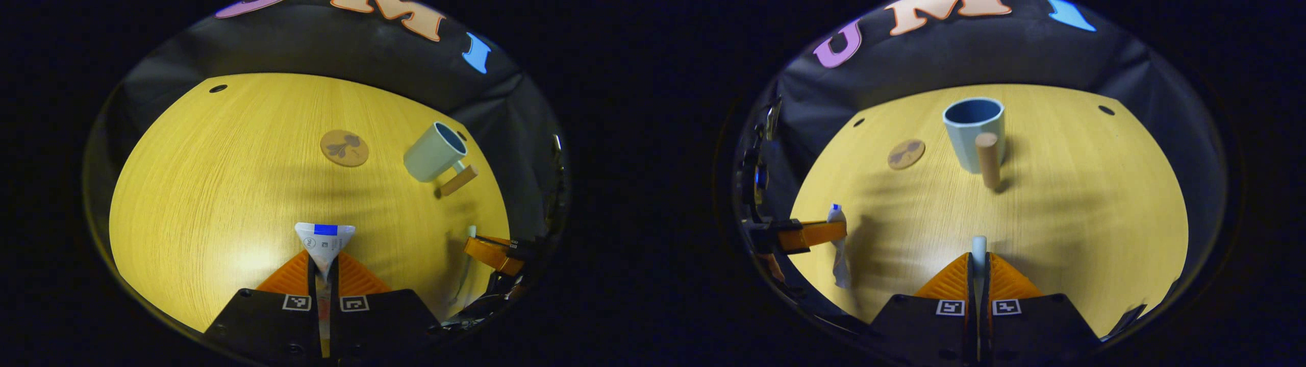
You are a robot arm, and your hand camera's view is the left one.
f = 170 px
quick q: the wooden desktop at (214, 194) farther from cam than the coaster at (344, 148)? no
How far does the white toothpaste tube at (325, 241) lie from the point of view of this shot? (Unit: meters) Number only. 0.118
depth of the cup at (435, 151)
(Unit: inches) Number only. 7.7
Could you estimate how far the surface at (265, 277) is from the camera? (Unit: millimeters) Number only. 143
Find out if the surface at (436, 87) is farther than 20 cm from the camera yes
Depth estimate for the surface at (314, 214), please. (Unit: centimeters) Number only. 19.3
